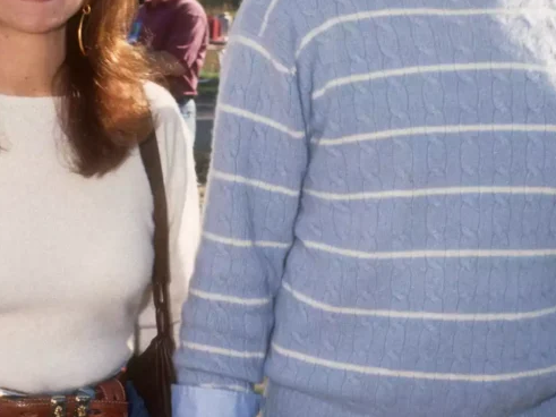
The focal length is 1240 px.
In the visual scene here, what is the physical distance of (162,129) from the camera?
7.31 ft

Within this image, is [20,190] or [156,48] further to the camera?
[156,48]

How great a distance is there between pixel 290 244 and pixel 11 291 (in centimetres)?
45

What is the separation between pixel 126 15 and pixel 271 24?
1.74 ft

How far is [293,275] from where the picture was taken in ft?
6.41

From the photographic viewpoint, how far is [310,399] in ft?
6.39

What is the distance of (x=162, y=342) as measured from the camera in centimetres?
215

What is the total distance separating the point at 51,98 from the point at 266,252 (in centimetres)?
51

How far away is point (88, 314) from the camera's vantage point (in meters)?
2.07

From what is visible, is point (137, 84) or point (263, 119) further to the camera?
point (137, 84)

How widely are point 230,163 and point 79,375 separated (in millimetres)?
445

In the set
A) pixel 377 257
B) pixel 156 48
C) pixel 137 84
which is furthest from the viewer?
pixel 156 48

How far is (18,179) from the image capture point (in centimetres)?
206

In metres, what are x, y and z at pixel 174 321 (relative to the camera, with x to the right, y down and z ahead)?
(-0.18, 0.20, 2.19)

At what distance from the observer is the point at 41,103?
2.14 meters

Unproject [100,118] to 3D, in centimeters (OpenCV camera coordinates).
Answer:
(-30, -15, 211)

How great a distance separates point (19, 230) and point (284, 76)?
51cm

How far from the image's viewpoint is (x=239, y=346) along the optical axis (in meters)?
1.93

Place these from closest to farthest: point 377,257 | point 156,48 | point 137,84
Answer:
point 377,257, point 137,84, point 156,48

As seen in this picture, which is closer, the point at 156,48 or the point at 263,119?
the point at 263,119

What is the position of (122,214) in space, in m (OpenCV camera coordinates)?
(-0.26, 0.01, 2.12)

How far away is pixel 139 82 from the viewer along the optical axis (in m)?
2.30

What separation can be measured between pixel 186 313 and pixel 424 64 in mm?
540
